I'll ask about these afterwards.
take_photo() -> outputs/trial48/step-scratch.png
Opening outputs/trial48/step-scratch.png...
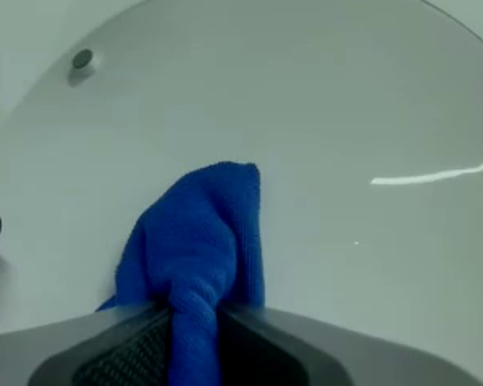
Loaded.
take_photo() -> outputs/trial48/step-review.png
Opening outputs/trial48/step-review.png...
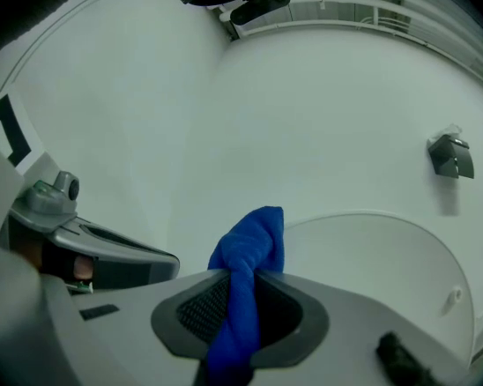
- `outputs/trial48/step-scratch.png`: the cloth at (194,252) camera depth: 10.6 cm
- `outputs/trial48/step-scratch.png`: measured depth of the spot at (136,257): 11.0 cm
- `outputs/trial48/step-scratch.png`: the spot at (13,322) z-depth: 10.2 cm
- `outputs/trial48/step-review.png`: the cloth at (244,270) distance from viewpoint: 9.2 cm
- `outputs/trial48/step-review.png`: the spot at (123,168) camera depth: 36.4 cm
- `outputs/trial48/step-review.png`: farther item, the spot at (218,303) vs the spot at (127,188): the spot at (127,188)
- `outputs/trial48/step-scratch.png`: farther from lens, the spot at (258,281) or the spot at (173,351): the spot at (258,281)
